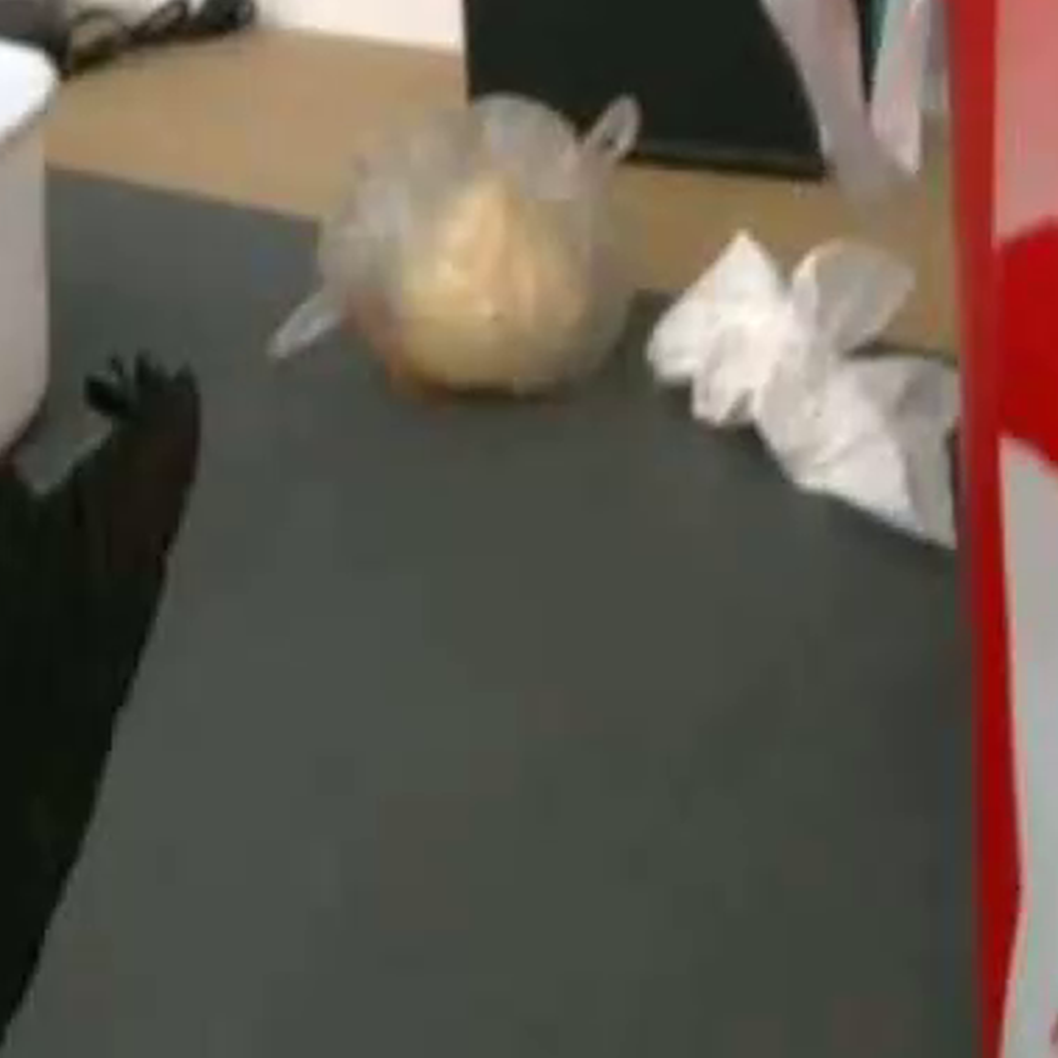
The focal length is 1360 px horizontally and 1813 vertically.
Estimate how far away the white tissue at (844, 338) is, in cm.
45.3
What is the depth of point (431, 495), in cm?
46.1
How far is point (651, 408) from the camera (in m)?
0.51
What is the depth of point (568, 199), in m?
0.53
